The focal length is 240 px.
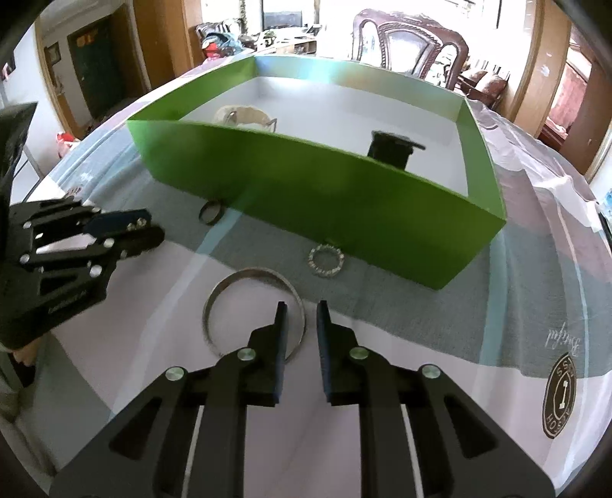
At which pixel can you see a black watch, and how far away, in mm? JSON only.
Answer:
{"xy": [389, 147], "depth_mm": 103}

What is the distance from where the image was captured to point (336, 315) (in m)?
0.130

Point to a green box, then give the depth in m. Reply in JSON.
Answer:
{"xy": [344, 199], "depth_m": 0.114}

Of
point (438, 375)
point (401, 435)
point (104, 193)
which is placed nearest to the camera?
point (401, 435)

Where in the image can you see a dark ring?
(210, 213)

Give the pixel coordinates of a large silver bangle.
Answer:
(252,310)

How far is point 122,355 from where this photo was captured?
108 mm

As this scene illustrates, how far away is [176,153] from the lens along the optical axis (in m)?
0.144

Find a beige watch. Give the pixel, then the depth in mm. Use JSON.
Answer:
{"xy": [244, 114], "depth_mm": 213}

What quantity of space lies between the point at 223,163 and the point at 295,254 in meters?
0.074

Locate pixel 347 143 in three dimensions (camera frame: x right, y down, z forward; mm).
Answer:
(45, -107, 219)

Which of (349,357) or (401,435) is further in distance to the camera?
(349,357)

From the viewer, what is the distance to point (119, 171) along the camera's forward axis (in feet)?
0.694

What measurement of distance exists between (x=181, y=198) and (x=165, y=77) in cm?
404.4

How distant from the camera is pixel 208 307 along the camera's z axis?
13.0 centimetres

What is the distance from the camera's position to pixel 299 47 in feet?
10.197

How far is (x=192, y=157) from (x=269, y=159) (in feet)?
0.219

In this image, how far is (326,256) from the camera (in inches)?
5.90

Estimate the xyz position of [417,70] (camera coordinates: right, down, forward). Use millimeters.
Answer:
(423, -657, 603)

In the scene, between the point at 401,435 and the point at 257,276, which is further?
the point at 257,276

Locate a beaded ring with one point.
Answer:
(326, 261)

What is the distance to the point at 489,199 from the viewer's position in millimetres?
95

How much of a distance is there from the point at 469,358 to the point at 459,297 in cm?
4.3
